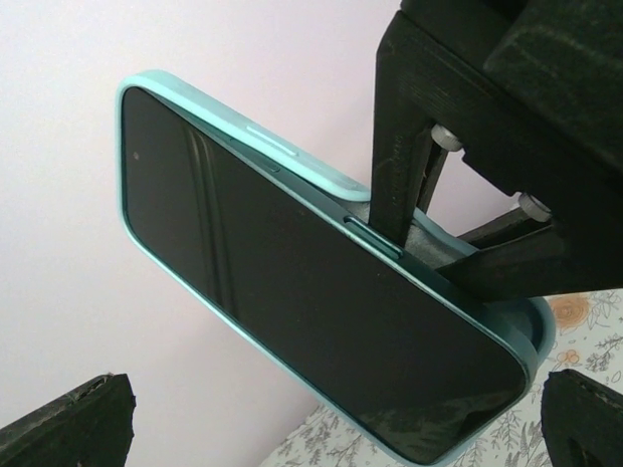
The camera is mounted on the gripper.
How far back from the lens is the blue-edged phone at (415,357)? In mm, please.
Approximately 118 mm
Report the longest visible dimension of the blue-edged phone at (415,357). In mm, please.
Approximately 147 mm
